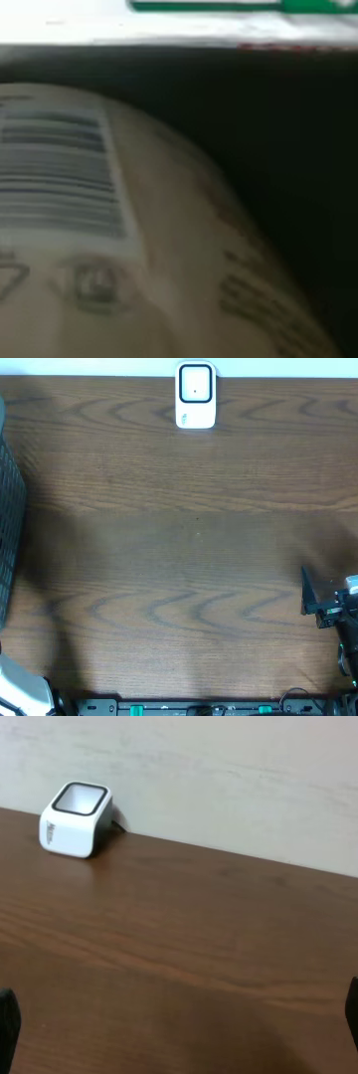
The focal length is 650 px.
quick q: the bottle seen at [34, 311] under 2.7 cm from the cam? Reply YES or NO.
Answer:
NO.
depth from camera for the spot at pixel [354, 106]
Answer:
The camera is 9.3 cm from the spot at pixel [354, 106].
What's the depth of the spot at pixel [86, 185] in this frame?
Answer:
It's about 6.8 cm away.
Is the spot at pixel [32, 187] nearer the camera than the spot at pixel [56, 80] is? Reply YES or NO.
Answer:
YES.
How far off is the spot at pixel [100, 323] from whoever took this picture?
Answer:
It's roughly 5.2 cm from the lens.
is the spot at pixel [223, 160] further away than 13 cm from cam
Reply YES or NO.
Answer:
NO.
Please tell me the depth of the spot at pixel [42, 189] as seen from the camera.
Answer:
6.5 cm, roughly.
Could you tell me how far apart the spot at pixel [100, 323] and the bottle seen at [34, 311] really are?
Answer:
Close to 0.5 cm.
